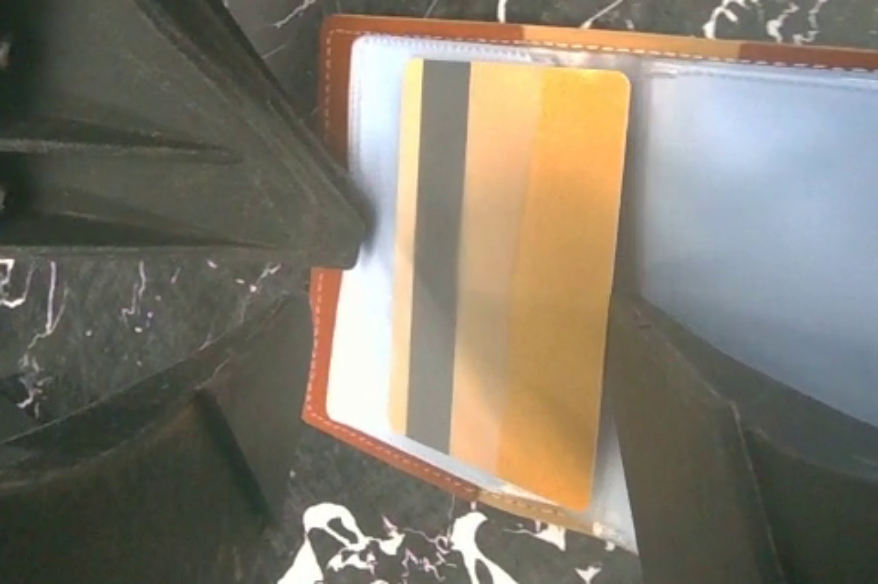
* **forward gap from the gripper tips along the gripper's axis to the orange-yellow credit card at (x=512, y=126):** 0.029 m
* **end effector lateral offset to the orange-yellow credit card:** right by 0.017 m
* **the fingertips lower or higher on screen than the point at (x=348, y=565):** higher
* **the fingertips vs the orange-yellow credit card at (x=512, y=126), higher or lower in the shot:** lower
